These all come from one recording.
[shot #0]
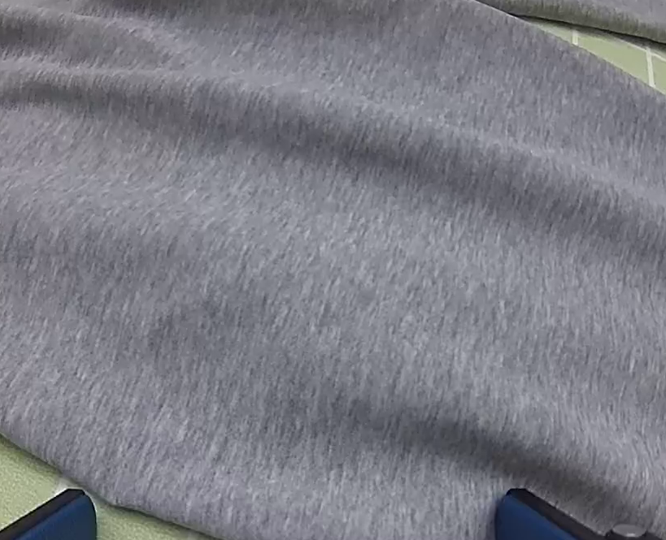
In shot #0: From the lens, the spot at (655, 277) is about 7in away.
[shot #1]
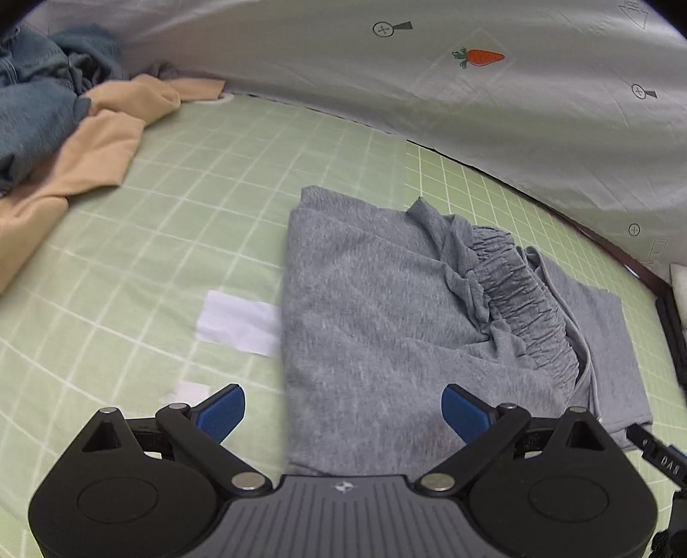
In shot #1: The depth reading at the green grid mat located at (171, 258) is 9in.
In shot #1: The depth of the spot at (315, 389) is 6in.
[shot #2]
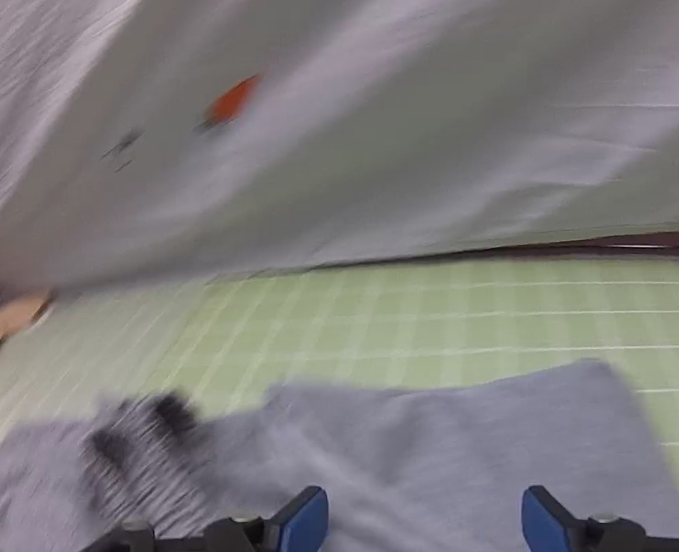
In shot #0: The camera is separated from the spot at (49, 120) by 8in.
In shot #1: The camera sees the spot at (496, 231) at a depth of 11in.
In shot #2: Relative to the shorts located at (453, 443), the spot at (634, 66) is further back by 3in.
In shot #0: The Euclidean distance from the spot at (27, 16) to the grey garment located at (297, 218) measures 6in.
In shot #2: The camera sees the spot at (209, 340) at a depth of 18in.
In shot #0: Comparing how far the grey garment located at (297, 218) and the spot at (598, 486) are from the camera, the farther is the grey garment located at (297, 218).
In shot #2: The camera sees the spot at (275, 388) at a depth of 13in.
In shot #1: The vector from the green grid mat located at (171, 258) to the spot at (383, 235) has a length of 7in.
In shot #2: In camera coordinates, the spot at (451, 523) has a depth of 9in.
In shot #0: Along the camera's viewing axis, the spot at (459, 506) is 6in out.
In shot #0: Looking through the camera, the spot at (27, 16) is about 9in away.
